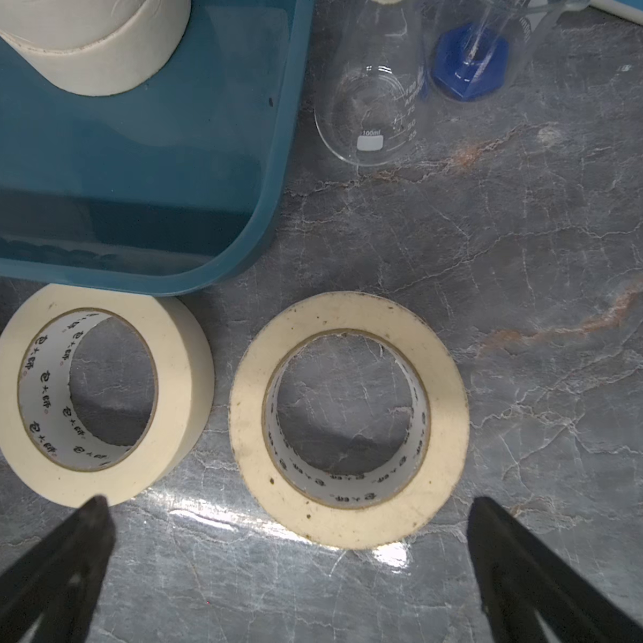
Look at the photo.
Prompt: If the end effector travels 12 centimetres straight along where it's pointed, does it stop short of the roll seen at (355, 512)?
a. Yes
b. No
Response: b

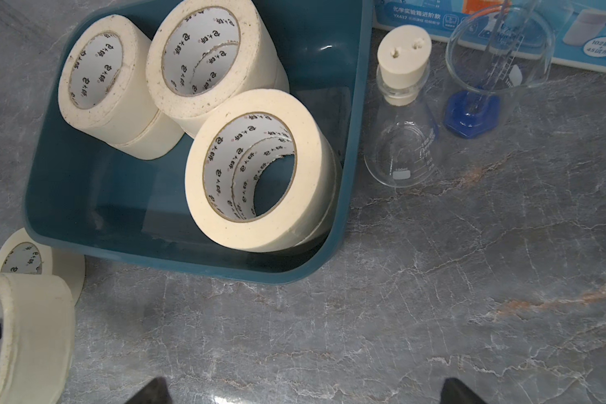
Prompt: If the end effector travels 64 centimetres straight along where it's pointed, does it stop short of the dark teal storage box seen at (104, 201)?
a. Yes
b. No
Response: b

